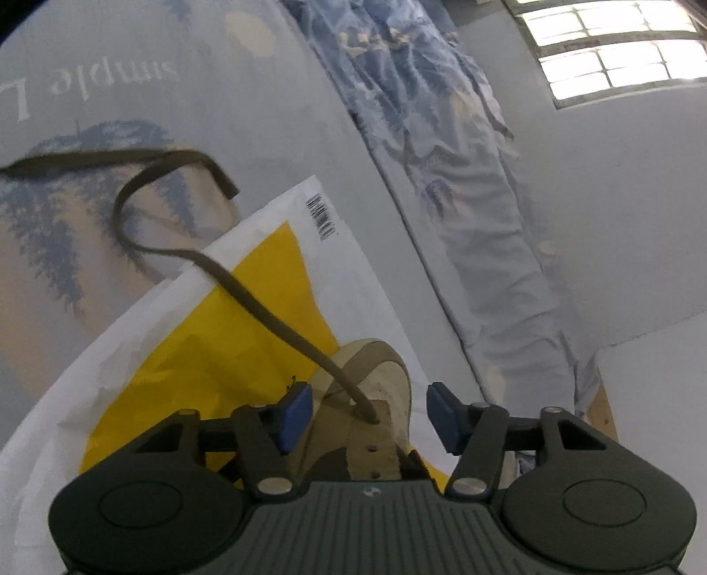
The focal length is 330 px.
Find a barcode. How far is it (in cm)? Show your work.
Pixel: (317, 208)
Endpoints: (313, 196), (329, 236)
Apparent size = √((329 − 313)² + (236 − 196)²) = 43 px
Real size ≈ 3.3 cm
Distance = focal length × real size ÷ apparent size = 330 × 3.3 ÷ 43 = 25.3 cm
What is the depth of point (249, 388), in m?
0.158
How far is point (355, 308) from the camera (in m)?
0.261
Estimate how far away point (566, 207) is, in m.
1.107
